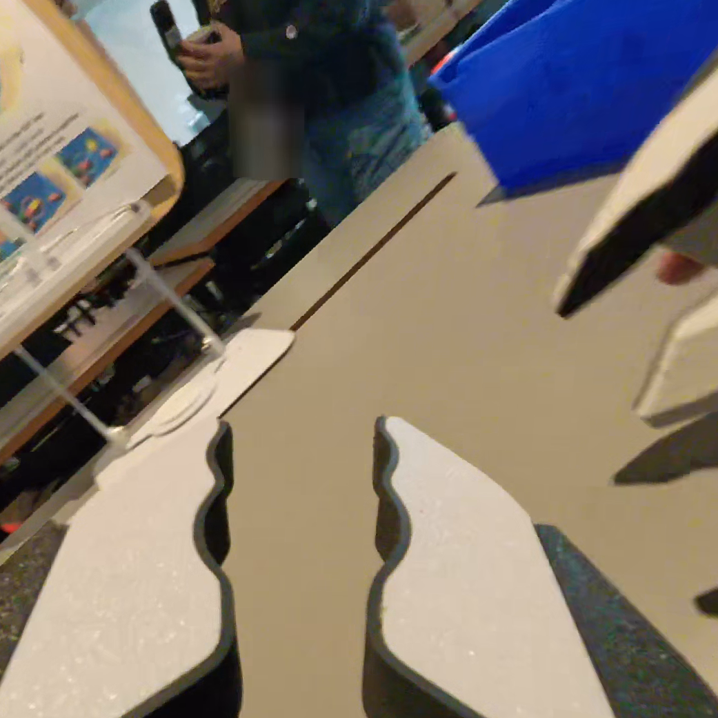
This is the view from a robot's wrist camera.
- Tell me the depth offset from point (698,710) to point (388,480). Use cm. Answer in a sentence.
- Depth-wise, point (388,480) exceeds point (698,710) by 4 centimetres.
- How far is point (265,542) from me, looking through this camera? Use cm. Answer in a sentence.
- Looking through the camera, point (265,542) is about 29 centimetres away.
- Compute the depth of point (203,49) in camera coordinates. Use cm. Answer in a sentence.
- The distance between the camera and point (203,49) comes out to 126 centimetres.
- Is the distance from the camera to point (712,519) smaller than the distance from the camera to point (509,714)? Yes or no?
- No.
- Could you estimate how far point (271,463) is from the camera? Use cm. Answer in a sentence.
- Along the camera's viewing axis, point (271,463) is 36 centimetres out.
